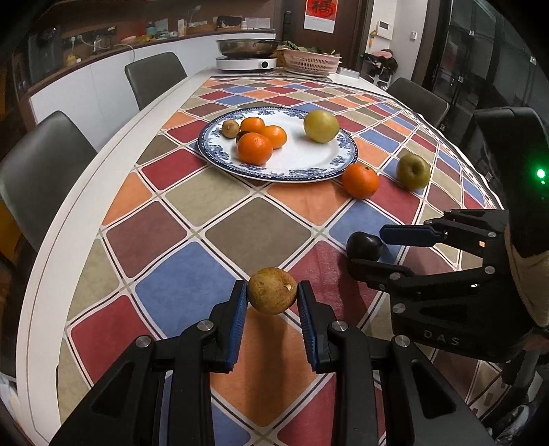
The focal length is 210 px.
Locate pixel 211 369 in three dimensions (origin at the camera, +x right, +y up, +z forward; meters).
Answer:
(-0.022, -0.050, 0.063)

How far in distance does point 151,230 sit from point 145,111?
39.9cm

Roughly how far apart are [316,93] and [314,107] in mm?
143

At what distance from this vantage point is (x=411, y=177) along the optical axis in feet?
0.700

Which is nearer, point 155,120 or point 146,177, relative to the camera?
point 146,177

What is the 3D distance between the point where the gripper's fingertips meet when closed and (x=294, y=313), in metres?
0.027

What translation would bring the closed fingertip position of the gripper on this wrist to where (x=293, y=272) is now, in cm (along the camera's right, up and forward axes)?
(1.7, 0.5, 2.8)

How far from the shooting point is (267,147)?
215 millimetres

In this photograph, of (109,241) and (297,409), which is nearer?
(297,409)

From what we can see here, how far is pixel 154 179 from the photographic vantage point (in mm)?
216

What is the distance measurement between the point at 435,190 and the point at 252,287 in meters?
0.307

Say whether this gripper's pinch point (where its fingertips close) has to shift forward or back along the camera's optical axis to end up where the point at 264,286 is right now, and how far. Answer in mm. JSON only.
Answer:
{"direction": "back", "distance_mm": 25}

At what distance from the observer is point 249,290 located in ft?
0.362

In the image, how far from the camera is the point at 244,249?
16.8 centimetres

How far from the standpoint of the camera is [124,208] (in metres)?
0.187

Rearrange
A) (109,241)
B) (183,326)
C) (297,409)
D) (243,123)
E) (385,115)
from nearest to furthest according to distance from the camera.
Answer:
(297,409) < (183,326) < (109,241) < (243,123) < (385,115)

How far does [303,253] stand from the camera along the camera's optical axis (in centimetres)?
16.9

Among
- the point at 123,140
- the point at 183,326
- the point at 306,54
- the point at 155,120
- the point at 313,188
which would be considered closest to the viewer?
the point at 183,326

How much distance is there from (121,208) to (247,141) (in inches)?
6.16

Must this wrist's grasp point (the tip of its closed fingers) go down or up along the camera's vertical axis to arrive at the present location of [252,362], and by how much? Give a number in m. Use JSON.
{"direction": "down", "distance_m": 0.048}

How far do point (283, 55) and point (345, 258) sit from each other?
87.0 centimetres

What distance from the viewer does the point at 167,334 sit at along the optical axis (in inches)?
4.78

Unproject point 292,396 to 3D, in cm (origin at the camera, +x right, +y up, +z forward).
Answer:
(1.3, -10.3, 10.4)

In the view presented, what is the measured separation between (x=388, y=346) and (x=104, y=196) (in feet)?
0.986

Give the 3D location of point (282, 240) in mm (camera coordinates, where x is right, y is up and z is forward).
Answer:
(9, -6, 175)

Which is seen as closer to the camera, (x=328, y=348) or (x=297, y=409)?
(x=328, y=348)

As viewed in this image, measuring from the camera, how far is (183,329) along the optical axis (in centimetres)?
12.5
